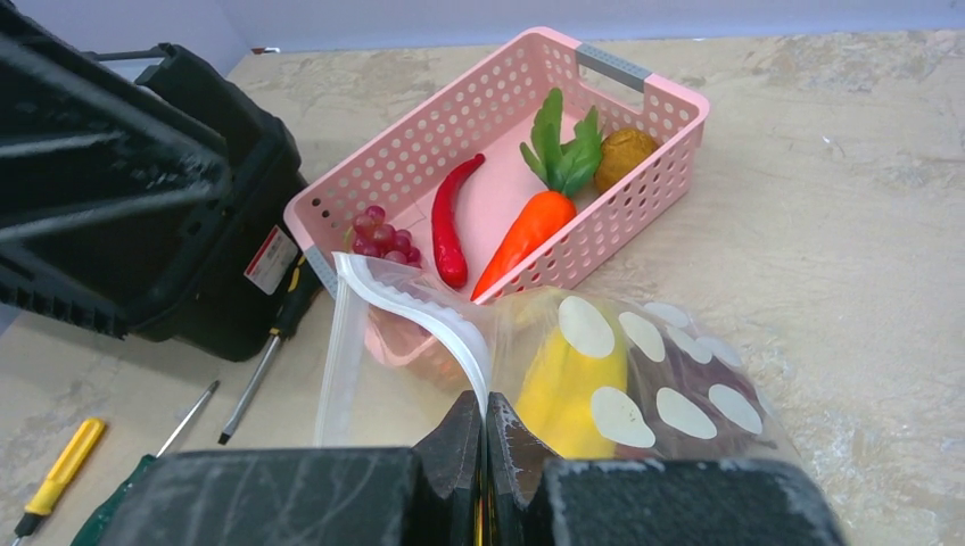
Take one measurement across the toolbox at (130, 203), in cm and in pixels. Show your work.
Real size ≈ 21.8 cm
Endpoints: (100, 332), (169, 44)
Apparent size = sqrt((169 - 100)^2 + (332 - 44)^2) = 296 px
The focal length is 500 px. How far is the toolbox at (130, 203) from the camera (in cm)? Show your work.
Distance = focal length * real size / apparent size = 500 * 21.8 / 296 = 36.8 cm
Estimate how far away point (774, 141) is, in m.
0.421
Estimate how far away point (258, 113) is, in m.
0.422
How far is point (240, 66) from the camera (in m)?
0.790
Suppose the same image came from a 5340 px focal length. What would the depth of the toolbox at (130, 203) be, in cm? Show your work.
Distance = focal length * real size / apparent size = 5340 * 21.8 / 296 = 393.3 cm
